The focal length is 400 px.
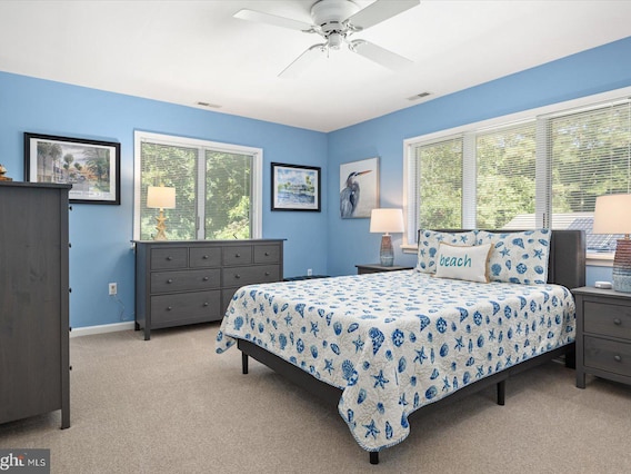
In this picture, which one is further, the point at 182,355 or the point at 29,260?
the point at 182,355

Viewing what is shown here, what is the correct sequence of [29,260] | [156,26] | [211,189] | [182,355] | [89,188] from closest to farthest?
[29,260]
[156,26]
[182,355]
[89,188]
[211,189]

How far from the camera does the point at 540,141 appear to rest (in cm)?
351

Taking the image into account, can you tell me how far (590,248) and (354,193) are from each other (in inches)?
114

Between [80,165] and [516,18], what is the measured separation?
13.2 feet

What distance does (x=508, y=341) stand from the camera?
92.6 inches

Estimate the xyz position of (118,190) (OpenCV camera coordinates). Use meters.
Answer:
(-2.05, -0.48, 4.27)

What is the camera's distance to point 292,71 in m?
3.12

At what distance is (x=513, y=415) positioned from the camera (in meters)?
2.25

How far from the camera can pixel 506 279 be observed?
10.4 feet

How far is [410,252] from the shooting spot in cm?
471

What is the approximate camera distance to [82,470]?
1.78 m

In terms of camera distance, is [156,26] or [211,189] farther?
[211,189]

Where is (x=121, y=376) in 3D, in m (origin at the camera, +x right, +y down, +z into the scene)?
(-1.39, 1.00, 2.94)

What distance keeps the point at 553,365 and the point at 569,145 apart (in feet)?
5.99

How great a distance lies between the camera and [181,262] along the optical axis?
13.6 feet

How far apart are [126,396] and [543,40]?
384 centimetres

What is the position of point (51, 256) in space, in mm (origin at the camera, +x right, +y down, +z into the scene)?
(-1354, 99, 2116)

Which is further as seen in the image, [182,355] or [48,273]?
[182,355]

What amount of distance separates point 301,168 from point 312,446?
4.23 metres

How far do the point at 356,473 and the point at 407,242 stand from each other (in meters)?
3.31

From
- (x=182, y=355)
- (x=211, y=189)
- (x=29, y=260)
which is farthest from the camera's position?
(x=211, y=189)

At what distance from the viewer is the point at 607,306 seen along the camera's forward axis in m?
2.58
